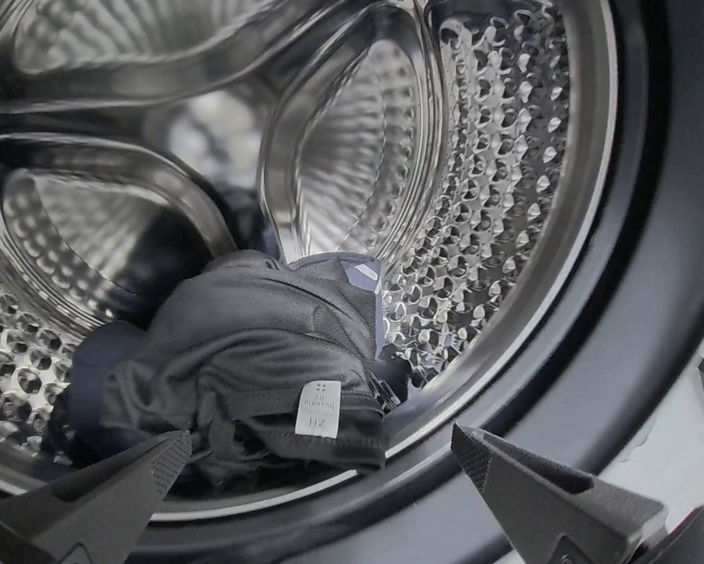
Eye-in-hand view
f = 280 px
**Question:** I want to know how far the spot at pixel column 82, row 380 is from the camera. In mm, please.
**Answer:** That's 130 mm.

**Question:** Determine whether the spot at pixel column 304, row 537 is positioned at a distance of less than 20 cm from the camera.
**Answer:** Yep

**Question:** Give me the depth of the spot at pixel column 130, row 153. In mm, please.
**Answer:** Estimated at 171 mm.

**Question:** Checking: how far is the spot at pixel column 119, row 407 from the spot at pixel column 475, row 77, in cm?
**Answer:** roughly 38.9 cm

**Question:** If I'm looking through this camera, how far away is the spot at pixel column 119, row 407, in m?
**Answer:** Estimated at 0.120 m.

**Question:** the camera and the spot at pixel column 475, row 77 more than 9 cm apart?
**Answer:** Yep

